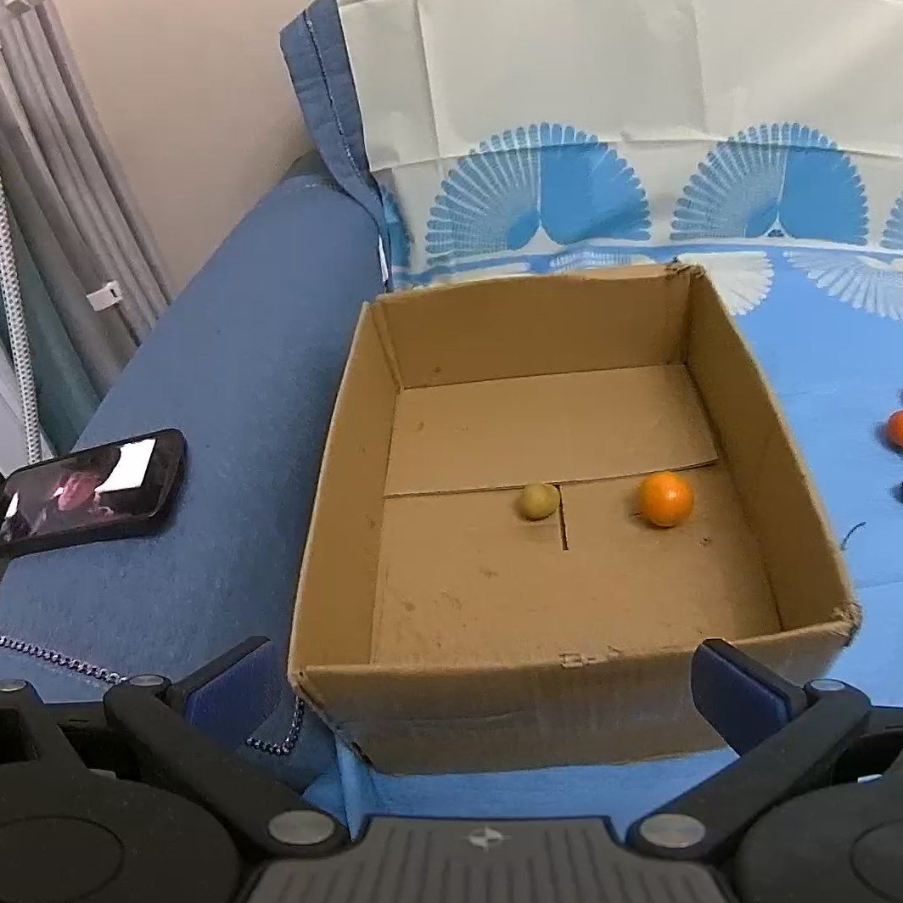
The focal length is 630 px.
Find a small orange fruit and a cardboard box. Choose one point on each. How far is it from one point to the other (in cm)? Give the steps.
Small orange fruit: pixel (666, 496), depth ≈ 42.7 cm
Cardboard box: pixel (458, 635), depth ≈ 40.8 cm
Difference in the image plane ≈ 16.9 cm
Depth difference = 42.7 - 40.8 = 1.9 cm
Straight-line distance = sqrt(difference in the image plane^2 + depth difference^2) = sqrt(16.9^2 + 1.9^2) = 17.0 cm
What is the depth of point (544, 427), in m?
0.528
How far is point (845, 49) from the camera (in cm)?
52.7
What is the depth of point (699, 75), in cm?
58.1
